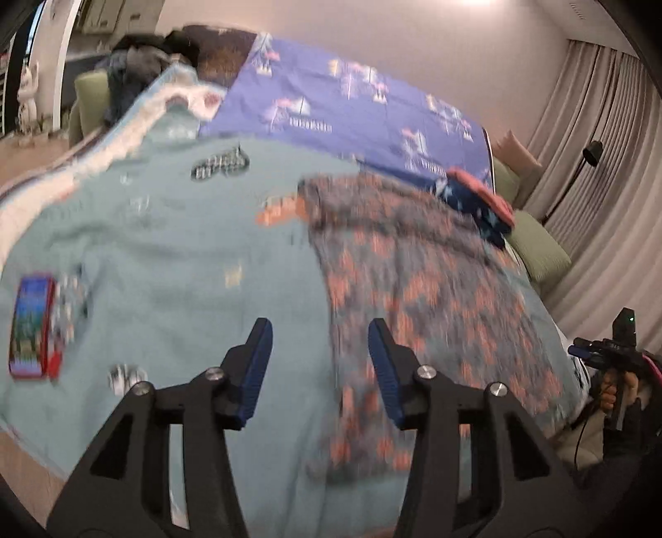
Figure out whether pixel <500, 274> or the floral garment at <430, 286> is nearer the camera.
The floral garment at <430, 286> is closest.

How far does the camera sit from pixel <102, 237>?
Depth: 30.9 cm.

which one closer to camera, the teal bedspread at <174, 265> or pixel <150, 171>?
That's the teal bedspread at <174, 265>.

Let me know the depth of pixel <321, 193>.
45.2 cm from the camera.

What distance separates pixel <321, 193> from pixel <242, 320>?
~28.2 cm

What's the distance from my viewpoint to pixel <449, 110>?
Its depth is about 119.4 cm.

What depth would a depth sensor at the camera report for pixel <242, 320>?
Approximately 25.9 cm.

